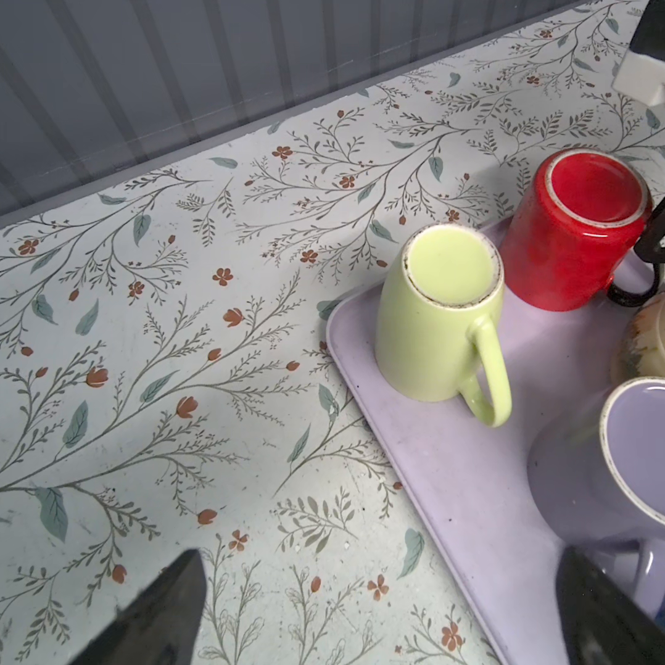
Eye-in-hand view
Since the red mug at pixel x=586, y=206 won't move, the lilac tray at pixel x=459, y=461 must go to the right in the image to meet it.
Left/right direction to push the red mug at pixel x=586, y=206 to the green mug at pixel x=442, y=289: left.
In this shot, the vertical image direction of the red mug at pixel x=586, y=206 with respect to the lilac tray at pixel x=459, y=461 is up.
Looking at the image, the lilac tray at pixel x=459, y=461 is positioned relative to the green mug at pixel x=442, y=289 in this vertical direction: down.
